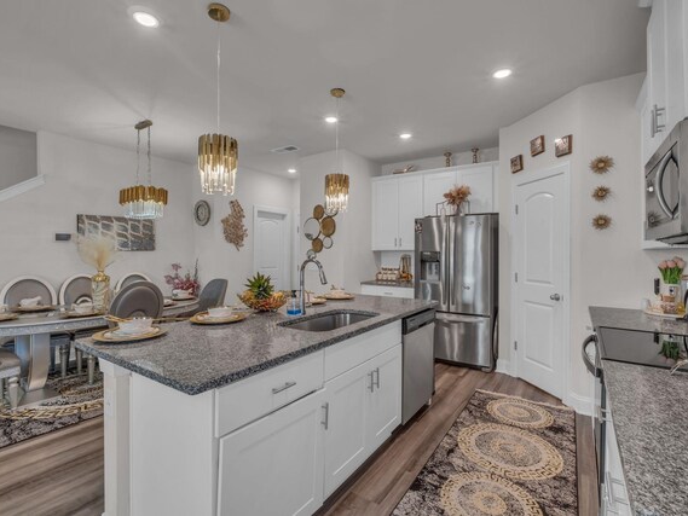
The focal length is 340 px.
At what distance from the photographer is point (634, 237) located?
2.63 metres

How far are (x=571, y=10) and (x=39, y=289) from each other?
5.23 m

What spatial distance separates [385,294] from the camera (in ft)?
14.9

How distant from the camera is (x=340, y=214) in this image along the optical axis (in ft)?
14.8

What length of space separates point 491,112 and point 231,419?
343cm

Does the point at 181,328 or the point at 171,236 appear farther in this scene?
the point at 171,236

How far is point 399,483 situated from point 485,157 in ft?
12.8

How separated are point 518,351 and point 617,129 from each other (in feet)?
7.10

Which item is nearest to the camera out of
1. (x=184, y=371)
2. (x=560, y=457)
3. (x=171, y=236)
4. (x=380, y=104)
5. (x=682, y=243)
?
(x=184, y=371)

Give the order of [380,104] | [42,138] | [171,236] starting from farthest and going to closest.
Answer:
[171,236], [42,138], [380,104]

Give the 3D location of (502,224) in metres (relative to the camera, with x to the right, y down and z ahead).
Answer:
(1.73, -0.37, 3.73)

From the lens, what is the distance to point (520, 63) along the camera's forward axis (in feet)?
8.12

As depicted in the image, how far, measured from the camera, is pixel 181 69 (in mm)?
2566

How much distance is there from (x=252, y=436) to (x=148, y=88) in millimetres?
2903

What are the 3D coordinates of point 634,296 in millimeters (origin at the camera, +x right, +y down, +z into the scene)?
(2239, 299, 2632)

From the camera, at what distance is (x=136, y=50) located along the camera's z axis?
2307mm

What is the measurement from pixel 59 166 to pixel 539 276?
5.31m

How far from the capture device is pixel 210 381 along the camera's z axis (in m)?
1.12

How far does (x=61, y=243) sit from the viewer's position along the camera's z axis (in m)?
3.97

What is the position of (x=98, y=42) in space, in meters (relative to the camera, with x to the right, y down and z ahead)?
(-1.59, -1.39, 2.23)

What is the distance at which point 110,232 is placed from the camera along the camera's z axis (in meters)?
4.34

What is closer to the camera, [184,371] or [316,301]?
[184,371]

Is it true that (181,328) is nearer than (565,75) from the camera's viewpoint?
Yes
